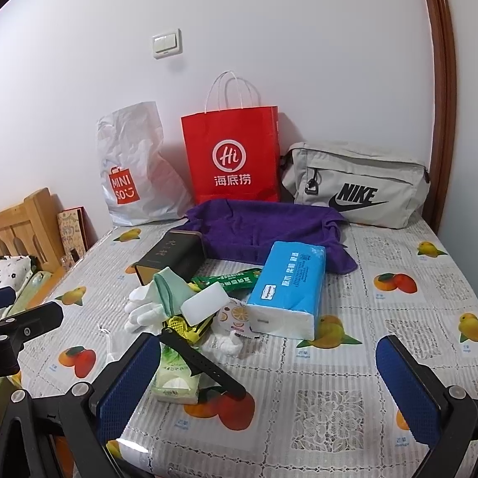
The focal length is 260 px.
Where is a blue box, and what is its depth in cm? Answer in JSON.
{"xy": [284, 301], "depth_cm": 31.8}
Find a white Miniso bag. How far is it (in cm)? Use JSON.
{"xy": [143, 190], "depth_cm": 56.7}
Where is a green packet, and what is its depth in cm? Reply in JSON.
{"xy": [242, 280], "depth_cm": 42.4}
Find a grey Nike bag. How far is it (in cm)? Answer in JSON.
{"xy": [374, 188], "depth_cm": 54.1}
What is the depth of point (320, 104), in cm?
59.9
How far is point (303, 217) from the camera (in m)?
0.599
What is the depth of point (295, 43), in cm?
50.2
